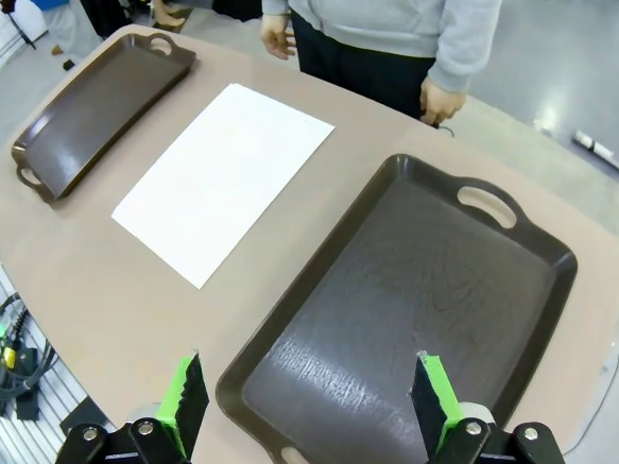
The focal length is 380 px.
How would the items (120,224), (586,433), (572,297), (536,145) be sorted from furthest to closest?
1. (536,145)
2. (586,433)
3. (120,224)
4. (572,297)

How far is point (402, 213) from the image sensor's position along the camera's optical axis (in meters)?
0.478

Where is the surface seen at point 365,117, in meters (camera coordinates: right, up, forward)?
(0.085, 0.174, 0.560)

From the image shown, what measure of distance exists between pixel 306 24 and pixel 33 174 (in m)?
0.622

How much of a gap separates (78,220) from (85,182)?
76 millimetres

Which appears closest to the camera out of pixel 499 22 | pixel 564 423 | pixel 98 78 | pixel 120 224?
pixel 564 423

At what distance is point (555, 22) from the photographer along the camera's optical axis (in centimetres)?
195.6

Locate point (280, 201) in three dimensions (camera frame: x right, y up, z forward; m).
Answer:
(-0.038, 0.041, 0.513)

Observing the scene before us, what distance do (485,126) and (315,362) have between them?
5.176 ft

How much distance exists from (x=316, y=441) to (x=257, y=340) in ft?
0.429

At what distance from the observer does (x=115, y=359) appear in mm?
445

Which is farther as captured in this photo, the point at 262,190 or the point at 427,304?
the point at 262,190

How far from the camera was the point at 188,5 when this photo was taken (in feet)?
7.983

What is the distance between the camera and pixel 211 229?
508 millimetres

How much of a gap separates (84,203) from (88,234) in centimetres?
6.6

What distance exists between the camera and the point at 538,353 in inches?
14.16

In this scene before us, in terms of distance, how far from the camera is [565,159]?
1.486 meters

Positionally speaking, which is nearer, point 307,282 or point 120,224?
point 307,282

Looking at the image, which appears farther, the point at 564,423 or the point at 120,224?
the point at 120,224

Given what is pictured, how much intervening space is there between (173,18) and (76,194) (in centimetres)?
215.2

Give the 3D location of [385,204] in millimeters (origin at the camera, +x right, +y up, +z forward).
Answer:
(98, 36, 487)

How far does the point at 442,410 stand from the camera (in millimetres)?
98

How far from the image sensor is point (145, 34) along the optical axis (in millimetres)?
766
